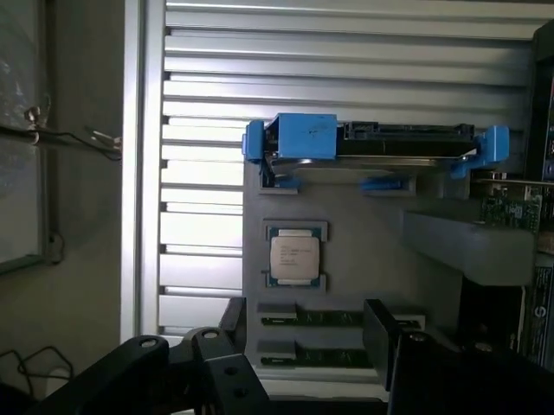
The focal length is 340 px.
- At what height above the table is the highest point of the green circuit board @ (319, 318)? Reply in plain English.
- Its top is 2.4 cm up.
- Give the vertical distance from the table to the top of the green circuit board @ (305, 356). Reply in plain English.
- It reaches 1.6 cm.
